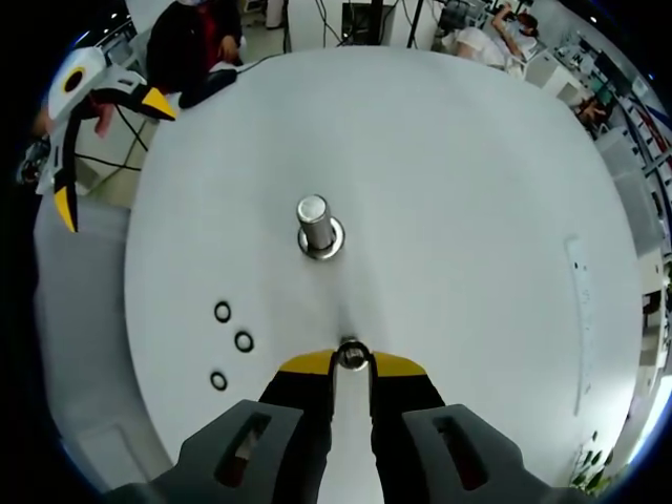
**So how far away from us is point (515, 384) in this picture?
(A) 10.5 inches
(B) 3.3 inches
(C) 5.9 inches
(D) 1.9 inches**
C

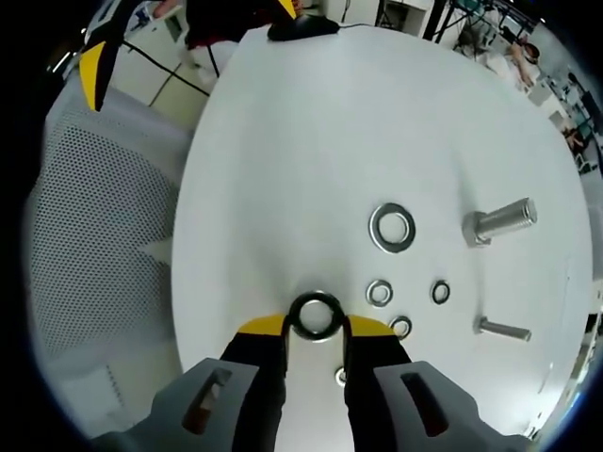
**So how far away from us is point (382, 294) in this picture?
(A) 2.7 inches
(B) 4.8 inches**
B

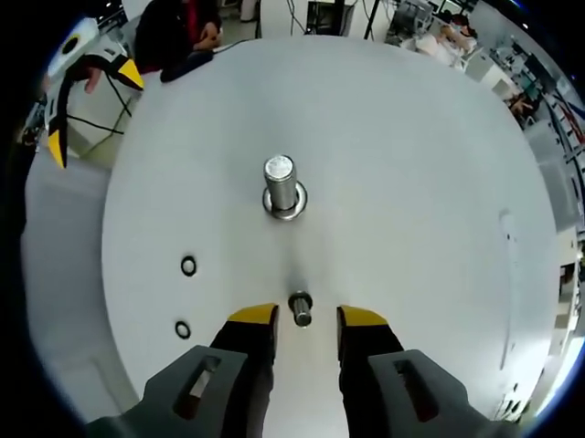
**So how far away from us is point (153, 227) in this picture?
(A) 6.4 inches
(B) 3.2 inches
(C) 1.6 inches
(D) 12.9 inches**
A

